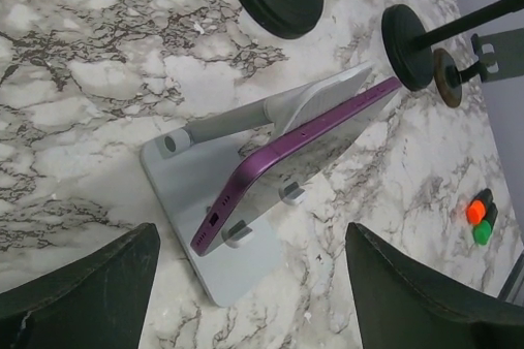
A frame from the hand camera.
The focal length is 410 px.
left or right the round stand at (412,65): Right
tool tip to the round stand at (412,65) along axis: 14 inches
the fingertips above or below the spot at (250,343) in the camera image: Above
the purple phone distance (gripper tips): 1 inch
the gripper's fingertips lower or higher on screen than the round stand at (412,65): Lower
